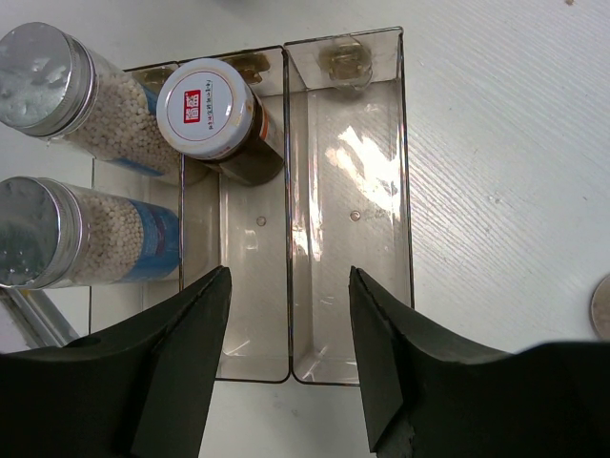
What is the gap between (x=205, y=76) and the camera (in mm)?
227

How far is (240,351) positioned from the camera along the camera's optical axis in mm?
310

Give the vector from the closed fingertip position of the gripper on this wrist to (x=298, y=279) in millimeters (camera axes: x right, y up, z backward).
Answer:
(1, -18, -142)

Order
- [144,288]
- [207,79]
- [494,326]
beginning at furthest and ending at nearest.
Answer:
[144,288], [494,326], [207,79]

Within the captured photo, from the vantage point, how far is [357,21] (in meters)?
0.311

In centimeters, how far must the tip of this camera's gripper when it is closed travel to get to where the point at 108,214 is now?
12.9

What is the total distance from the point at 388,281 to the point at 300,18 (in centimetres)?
23.7

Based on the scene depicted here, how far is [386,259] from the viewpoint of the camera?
29.1 cm

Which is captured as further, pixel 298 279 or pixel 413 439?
pixel 298 279

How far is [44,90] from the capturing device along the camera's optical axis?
0.615 feet

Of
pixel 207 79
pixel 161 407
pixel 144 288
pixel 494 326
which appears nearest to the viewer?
pixel 161 407

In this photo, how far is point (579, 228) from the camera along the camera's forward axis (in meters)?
0.263

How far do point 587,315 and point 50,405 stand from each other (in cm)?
31.3

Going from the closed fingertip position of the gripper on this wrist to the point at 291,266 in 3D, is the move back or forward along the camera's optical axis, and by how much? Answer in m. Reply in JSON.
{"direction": "forward", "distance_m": 0.098}

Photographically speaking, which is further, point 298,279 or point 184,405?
point 298,279

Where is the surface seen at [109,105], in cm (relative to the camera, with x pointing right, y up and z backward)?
(-11.3, 7.4, -21.2)

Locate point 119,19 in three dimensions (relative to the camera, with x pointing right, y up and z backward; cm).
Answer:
(-18.4, 21.3, -36.5)

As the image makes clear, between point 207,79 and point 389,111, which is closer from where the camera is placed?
point 207,79

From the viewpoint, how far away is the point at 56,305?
1.172ft

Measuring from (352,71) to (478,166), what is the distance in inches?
4.70

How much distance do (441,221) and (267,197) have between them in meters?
0.142

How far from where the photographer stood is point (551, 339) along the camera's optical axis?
10.31 inches

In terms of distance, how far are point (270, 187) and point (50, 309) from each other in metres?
0.248

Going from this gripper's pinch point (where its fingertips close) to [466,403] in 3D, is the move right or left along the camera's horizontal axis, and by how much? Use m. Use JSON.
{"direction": "right", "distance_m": 0.028}

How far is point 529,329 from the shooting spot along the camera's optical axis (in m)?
0.265

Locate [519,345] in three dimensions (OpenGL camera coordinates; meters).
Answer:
(0.154, -0.080, -0.266)

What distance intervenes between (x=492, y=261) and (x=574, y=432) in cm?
26.9
